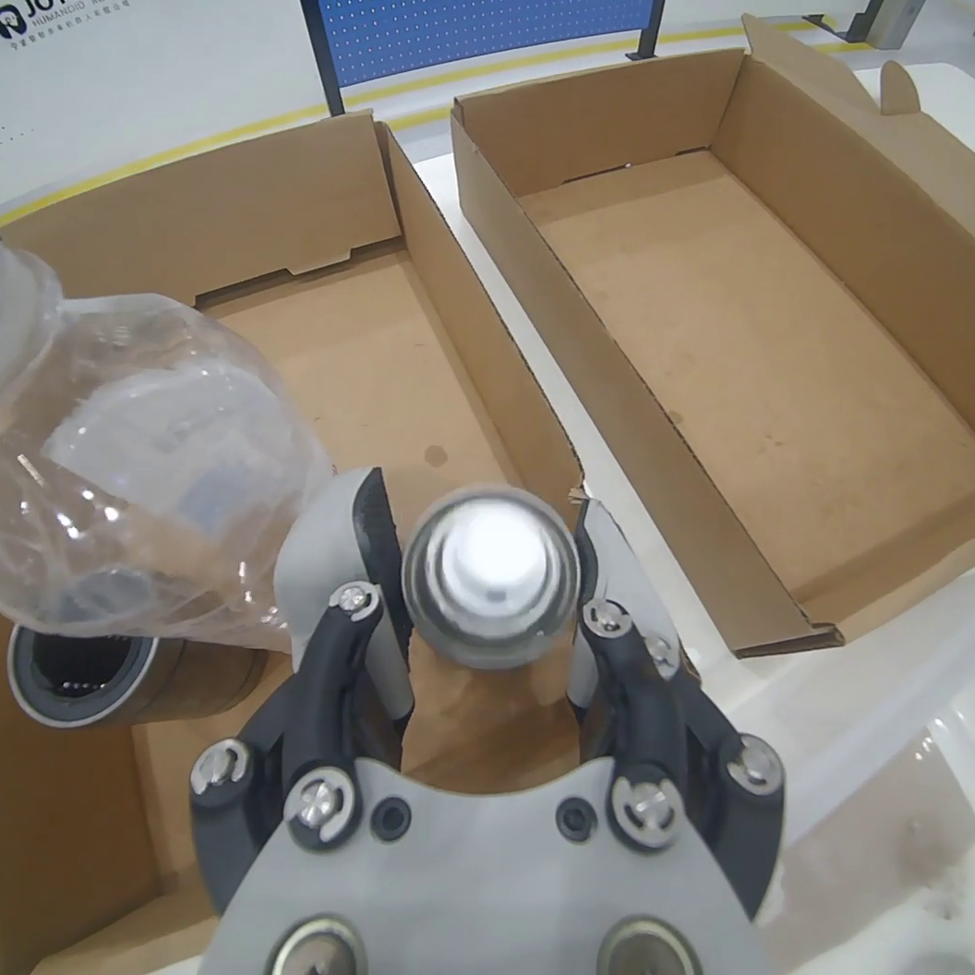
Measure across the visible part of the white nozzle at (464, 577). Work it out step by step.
Physical span: about 4.0 cm
Endpoints: (401, 577), (578, 577)
Apparent span = 578 - 401 = 177 px
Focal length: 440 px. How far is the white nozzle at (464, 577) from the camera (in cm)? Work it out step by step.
Depth = focal length * physical span / apparent span = 440 * 4.0 / 177 = 9.9 cm
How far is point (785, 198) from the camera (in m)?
0.282
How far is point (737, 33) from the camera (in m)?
1.958
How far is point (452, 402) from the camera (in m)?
0.236
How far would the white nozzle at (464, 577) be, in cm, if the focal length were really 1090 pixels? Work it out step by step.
Depth = focal length * physical span / apparent span = 1090 * 4.0 / 177 = 24.6 cm
